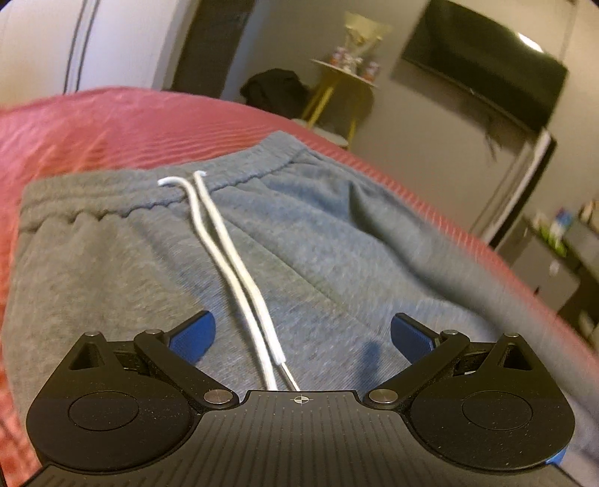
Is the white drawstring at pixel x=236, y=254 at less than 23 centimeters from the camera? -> Yes.
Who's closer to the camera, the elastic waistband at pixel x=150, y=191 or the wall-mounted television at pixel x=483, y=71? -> The elastic waistband.
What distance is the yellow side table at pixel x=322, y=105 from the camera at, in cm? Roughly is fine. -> 147 centimeters.
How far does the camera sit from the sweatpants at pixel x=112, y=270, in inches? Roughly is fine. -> 5 inches.
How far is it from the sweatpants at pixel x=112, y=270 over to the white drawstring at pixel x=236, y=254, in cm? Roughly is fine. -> 8 centimeters.
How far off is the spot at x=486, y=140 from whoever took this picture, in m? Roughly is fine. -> 1.36 meters.
